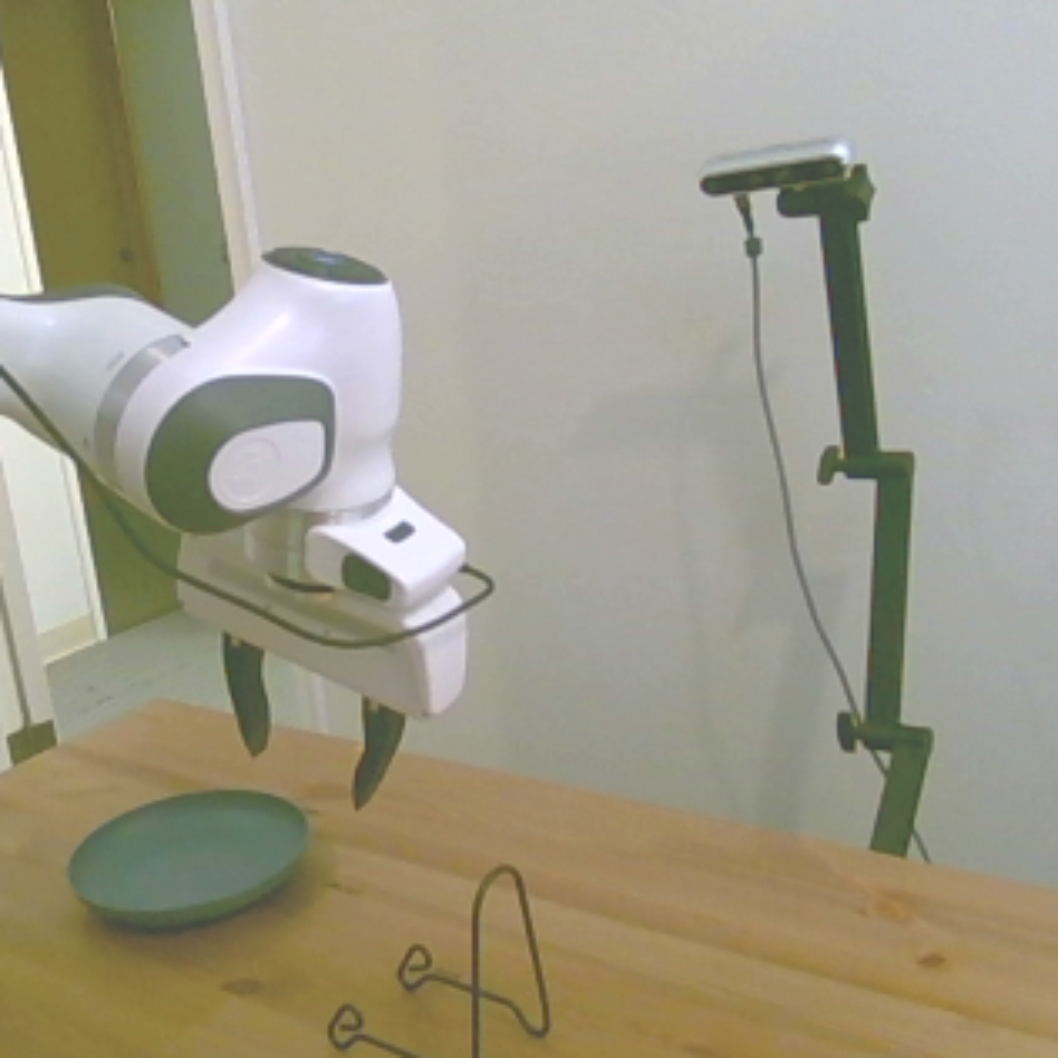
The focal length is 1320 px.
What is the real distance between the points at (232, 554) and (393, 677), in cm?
12.7
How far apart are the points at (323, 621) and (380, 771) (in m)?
0.117
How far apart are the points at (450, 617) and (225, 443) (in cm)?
18.4
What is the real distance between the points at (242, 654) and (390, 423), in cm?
20.7
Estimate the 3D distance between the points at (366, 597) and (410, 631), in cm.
3.1
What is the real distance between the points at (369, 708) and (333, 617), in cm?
6.2
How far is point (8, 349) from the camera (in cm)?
67.7
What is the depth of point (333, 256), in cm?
69.4
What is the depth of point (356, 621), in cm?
76.7
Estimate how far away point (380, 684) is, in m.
0.771
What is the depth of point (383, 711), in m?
0.789
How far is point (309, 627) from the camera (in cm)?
78.9
